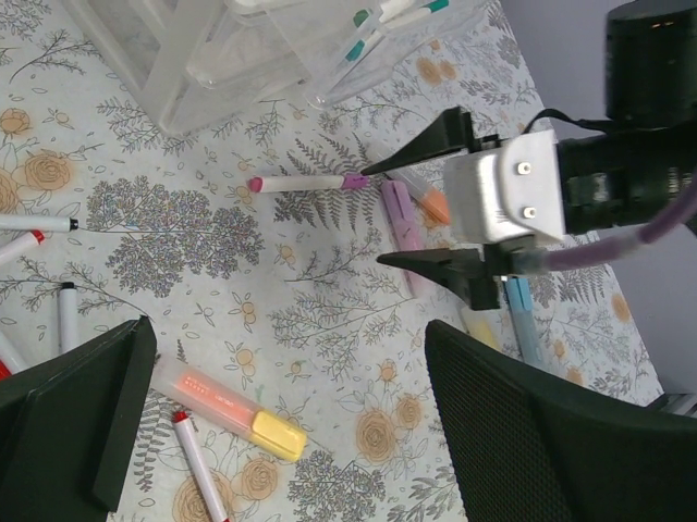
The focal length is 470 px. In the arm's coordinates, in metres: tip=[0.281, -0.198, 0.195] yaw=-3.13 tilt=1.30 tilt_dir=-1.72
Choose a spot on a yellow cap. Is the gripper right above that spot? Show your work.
Yellow cap: at (276, 435)
Going straight down, the gripper lands at: (143, 388)
Offset right in the image ≈ 0.087 m
Offset up in the image ≈ -0.027 m
Image right, in the arm's axes = (cos(yaw), sin(yaw)) = (cos(-3.13), sin(-3.13)) = (-1.000, -0.012)
Image up, in the arm's axes = (-sin(yaw), cos(yaw)) = (0.012, -1.000)
Move = offset right × image right + offset up × image up = 0.087 × (-1.000, -0.012) + (-0.027) × (0.012, -1.000) = (-0.087, 0.026) m
Goal = tip + move = (0.281, -0.198) + (-0.087, 0.026) = (0.194, -0.172) m
Distance to move = √((-0.087)² + 0.026²) = 0.091 m
Lined up (within 0.02 m)? 0.091 ≥ 0.02, so no
